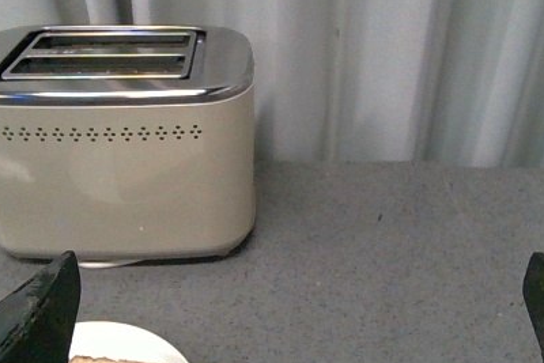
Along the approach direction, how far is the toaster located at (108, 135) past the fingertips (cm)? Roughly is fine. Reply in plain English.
The toaster located at (108, 135) lies ahead of the gripper tips, along the gripper axis, by 29 cm.
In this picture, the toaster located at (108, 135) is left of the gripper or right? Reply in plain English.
To line up with the toaster located at (108, 135), the gripper must shift left.
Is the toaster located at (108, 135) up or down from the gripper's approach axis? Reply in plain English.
In the end effector's frame, the vertical direction toward the toaster located at (108, 135) is down.
